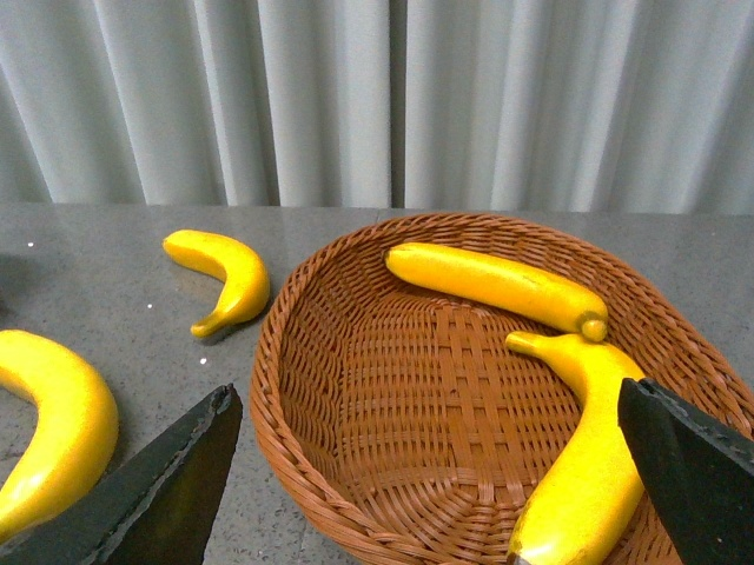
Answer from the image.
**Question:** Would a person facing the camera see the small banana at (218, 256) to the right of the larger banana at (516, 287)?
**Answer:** yes

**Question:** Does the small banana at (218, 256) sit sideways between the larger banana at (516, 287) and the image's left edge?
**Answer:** yes

